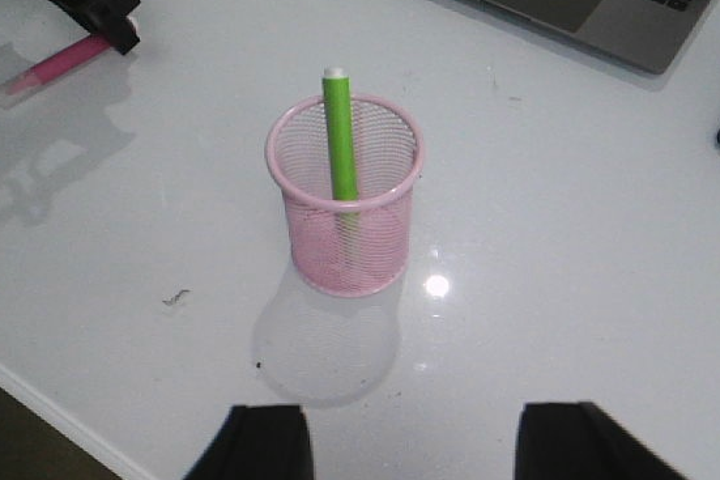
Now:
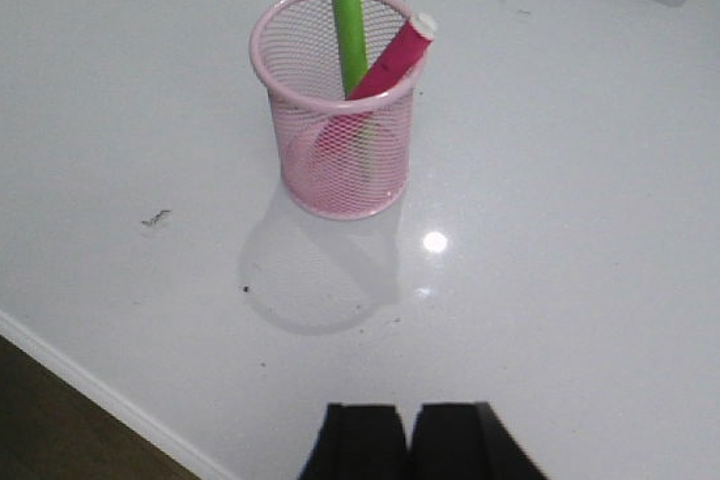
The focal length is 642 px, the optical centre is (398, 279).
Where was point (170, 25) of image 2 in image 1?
[189, 113]
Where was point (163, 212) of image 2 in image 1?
[183, 292]
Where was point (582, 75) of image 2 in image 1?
[569, 157]
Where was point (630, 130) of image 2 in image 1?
[615, 210]
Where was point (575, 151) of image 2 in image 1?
[564, 230]
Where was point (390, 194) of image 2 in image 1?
[391, 273]
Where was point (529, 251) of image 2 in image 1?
[522, 327]
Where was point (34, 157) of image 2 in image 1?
[63, 240]
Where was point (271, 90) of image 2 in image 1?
[284, 190]
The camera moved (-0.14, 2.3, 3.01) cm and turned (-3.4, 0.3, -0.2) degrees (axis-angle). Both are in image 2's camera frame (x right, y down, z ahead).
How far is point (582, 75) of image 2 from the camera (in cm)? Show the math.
Match in image 1: (569, 157)
Lens distortion: small
Without the rotation = (569, 157) rotated by (3.4, -0.3, 0.2) degrees = (568, 118)
Disparity in y = 118 - 75 = 43 px
Pixels from centre = 118 - 279 = -161 px
Depth = (focal length · move down - pixels from centre · move ahead) / disparity = (642 · 2.3 - (-161) · 3.01) / 43 = (1476.6 - (-484.61)) / 43 = 1961.21 / 43 = 45.6 cm
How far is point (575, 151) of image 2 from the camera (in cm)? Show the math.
Match in image 1: (564, 230)
Lens distortion: small
Without the rotation = (564, 230) rotated by (3.4, -0.3, 0.2) degrees = (562, 192)
Disparity in y = 192 - 151 = 41 px
Pixels from centre = 192 - 279 = -87 px
Depth = (focal length · move down - pixels from centre · move ahead) / disparity = (642 · 2.3 - (-87) · 3.01) / 41 = (1476.6 - (-261.87)) / 41 = 1738.47 / 41 = 42.4 cm
